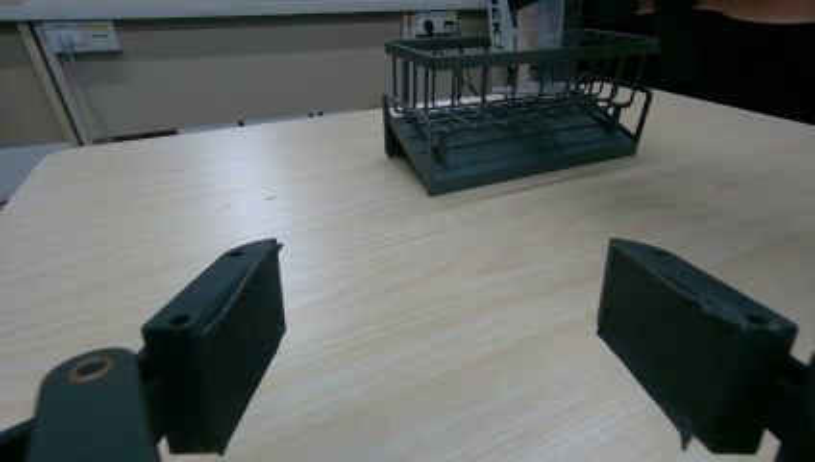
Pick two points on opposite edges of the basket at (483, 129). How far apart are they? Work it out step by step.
Actual size ≈ 10.5 cm
Opposite edges: (518, 53), (524, 176)
Size in the image = √((524 - 518)² + (176 - 53)²) = 123 px
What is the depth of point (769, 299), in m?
0.239
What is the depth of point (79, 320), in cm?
21.9
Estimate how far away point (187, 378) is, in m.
0.064
